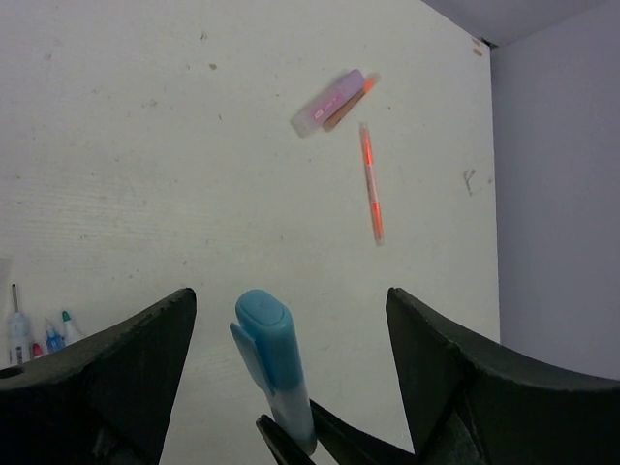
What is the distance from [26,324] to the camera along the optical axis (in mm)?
248

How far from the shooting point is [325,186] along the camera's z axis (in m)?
0.422

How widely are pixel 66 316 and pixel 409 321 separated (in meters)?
0.250

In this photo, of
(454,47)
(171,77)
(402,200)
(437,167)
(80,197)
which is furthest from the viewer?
(454,47)

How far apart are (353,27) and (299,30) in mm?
89

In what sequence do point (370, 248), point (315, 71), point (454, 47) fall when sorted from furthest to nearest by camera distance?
point (454, 47), point (370, 248), point (315, 71)

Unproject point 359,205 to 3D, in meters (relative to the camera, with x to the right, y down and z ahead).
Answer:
(0.053, -0.036, 0.455)

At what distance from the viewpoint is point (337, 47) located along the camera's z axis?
44.5 centimetres

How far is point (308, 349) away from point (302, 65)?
1.004 feet

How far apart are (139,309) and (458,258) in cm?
46.2

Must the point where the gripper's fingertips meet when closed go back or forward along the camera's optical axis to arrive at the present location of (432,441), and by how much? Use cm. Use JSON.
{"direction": "back", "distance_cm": 4.7}

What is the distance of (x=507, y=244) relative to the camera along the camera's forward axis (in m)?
0.703

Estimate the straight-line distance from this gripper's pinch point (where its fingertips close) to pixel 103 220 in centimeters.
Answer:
20.7

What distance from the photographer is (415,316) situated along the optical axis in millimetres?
117

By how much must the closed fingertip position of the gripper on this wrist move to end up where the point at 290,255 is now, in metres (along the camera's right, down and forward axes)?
(-0.018, -0.004, 0.240)

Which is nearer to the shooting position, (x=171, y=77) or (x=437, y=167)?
(x=171, y=77)

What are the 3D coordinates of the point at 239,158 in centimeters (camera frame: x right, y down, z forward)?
(-7.2, -7.3, 35.8)

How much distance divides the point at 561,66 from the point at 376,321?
1.841 feet

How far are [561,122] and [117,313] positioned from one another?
0.721 metres

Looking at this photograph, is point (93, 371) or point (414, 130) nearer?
point (93, 371)

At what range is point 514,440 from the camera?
0.206ft

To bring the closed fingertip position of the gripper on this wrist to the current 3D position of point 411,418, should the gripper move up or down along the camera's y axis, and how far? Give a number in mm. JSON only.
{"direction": "down", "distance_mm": 34}

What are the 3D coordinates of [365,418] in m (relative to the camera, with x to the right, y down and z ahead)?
(0.059, 0.215, 0.443)

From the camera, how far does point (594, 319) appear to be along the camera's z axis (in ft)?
1.956

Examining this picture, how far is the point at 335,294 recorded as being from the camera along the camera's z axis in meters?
0.424

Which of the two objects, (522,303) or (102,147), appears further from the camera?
(522,303)

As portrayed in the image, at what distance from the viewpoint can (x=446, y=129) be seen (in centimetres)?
58.1
